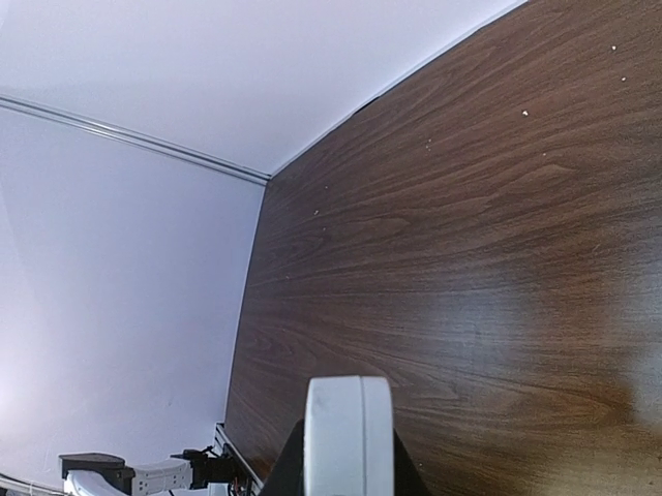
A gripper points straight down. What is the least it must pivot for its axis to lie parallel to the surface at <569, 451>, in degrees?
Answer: about 90 degrees
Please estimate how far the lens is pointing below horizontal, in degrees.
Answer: about 28 degrees
